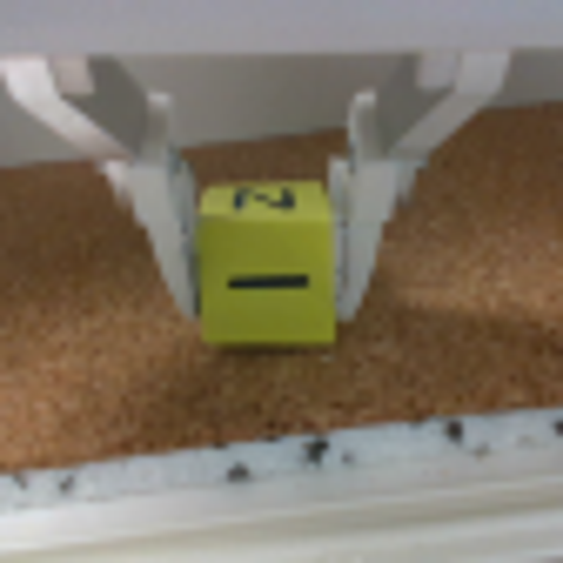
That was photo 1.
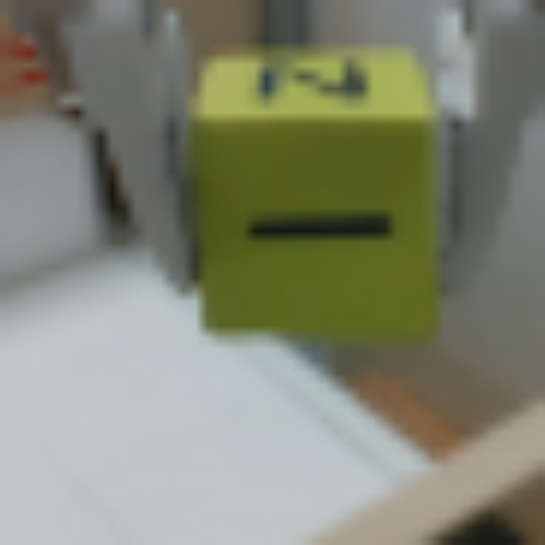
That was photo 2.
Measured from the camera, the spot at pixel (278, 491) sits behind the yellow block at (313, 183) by 6.3 in.
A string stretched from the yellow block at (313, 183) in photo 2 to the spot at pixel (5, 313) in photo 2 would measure 10.0 in.
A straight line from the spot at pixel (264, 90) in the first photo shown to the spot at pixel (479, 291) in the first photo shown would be 9.7 in long.
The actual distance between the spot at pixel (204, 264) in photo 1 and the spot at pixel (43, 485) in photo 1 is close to 2.4 in.
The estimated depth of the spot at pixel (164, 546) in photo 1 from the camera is 5.1 in.
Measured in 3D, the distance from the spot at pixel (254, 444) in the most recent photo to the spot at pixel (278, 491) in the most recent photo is 0.8 in.
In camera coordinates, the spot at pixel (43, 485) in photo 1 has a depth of 5.5 in.
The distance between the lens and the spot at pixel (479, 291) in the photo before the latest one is 7.3 in.
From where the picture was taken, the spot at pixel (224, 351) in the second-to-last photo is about 6.8 in away.
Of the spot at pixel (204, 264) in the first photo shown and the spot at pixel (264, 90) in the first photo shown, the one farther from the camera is the spot at pixel (264, 90) in the first photo shown.
